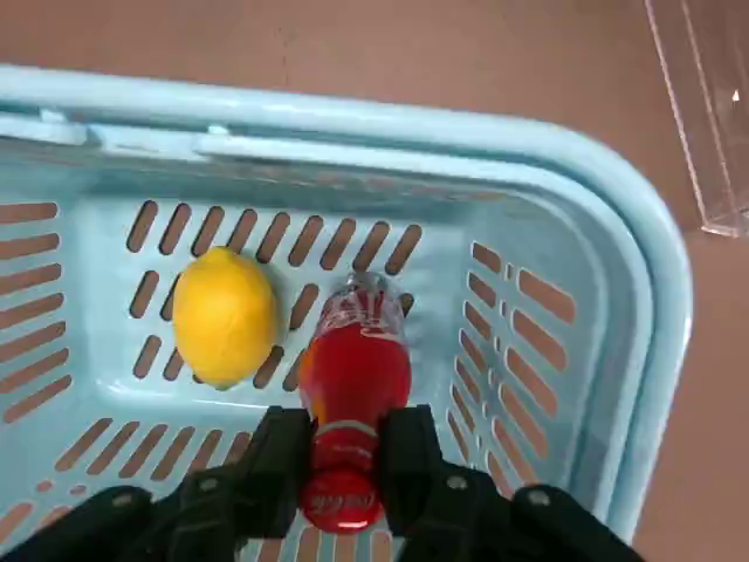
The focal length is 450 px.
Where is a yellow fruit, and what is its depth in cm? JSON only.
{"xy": [224, 316], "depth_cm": 25.4}
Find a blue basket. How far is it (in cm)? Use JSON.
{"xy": [641, 252], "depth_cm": 12.7}
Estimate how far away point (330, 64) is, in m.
0.276
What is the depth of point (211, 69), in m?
0.277
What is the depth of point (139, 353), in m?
0.323
